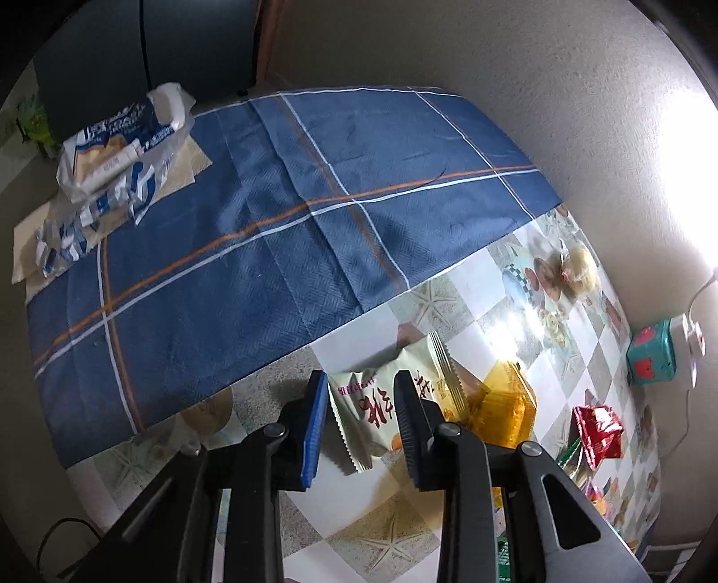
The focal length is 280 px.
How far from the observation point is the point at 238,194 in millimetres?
191

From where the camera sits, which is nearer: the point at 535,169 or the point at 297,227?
the point at 297,227

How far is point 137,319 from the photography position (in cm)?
14.2

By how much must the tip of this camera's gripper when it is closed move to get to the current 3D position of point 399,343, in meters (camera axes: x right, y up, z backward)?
(0.028, 0.011, -0.052)

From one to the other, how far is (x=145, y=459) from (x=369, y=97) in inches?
17.43

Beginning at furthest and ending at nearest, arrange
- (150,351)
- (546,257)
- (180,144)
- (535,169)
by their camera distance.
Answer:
(535,169)
(546,257)
(180,144)
(150,351)

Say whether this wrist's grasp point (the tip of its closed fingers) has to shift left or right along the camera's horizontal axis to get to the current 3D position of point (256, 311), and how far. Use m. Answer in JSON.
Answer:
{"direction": "left", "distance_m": 0.064}

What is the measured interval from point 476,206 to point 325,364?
221 millimetres

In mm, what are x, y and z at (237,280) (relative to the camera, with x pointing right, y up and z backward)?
(-79, 18, -169)

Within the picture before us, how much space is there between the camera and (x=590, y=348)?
243mm

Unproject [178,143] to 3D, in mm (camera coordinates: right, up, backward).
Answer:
(-161, 149, -176)

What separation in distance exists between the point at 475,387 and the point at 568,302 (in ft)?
0.603

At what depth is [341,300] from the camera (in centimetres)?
18.3

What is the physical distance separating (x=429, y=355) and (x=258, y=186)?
18.4cm

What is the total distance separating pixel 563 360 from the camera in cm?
22.2

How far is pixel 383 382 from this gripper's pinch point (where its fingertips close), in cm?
2.9

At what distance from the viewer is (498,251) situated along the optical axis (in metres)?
0.240

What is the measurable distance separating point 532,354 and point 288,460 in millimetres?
229

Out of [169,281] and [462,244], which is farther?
[462,244]

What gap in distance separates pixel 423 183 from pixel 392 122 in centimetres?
10.9

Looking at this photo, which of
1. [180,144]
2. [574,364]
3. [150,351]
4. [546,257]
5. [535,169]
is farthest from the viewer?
[535,169]

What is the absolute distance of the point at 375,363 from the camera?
174 millimetres

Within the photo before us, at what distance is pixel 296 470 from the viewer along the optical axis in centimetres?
6.4

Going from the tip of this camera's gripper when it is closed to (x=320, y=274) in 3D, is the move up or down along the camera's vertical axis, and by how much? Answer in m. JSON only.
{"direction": "up", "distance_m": 0.058}

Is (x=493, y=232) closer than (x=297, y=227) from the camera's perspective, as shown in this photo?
No

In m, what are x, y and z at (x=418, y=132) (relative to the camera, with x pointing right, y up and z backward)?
(0.074, 0.215, -0.282)

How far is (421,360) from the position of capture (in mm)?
173
